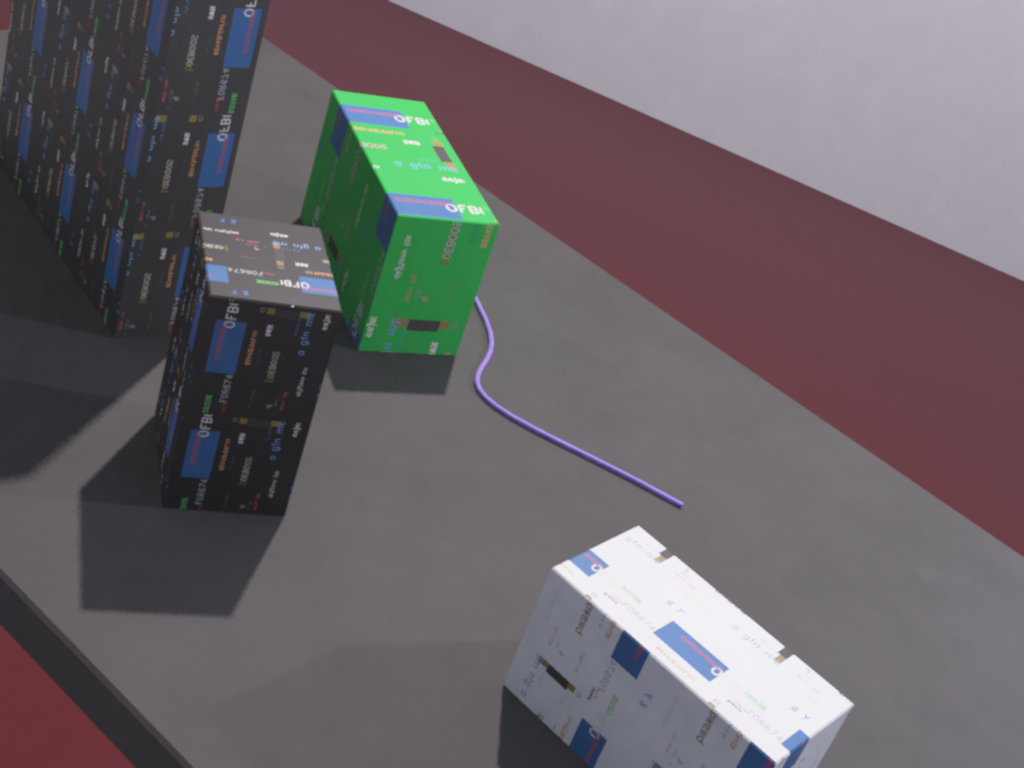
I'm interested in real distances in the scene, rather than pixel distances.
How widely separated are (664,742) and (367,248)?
382mm

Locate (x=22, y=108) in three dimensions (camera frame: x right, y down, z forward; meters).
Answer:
(-0.304, -0.171, 0.923)

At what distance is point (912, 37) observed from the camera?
363.4 cm

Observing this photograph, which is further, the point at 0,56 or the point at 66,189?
the point at 0,56

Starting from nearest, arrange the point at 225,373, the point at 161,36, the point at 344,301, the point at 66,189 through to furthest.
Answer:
the point at 225,373
the point at 161,36
the point at 66,189
the point at 344,301

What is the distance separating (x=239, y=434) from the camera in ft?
2.392

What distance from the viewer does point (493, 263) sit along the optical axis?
3.478 ft

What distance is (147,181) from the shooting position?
2.614 feet

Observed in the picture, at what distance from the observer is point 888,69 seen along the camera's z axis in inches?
145.14

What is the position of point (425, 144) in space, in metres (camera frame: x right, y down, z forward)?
(-0.055, -0.153, 0.953)

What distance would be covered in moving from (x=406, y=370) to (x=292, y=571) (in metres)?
0.209

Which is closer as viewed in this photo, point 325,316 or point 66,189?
point 325,316

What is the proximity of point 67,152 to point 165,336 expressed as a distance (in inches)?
4.87

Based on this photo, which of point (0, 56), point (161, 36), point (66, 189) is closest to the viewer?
point (161, 36)

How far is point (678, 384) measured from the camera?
0.999 metres

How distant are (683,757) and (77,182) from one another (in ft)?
1.587

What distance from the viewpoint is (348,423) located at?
85.1cm

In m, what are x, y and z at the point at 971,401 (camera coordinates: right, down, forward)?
(0.975, 0.037, 3.157)

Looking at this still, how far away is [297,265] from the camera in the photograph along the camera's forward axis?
2.369 ft

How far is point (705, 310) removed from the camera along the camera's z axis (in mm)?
3132

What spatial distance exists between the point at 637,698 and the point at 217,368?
248mm

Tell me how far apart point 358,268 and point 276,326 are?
229mm
